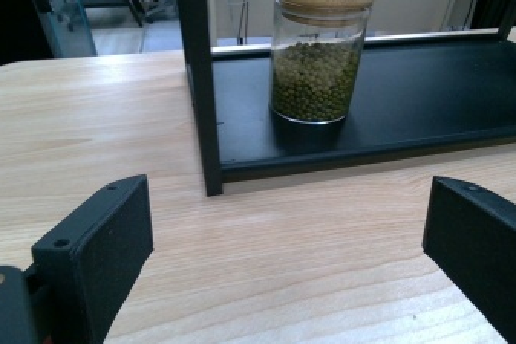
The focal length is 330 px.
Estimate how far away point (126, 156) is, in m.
0.230
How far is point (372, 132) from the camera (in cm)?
23.8
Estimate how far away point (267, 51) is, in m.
0.355
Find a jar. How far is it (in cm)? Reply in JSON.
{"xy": [320, 14], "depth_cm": 19.9}
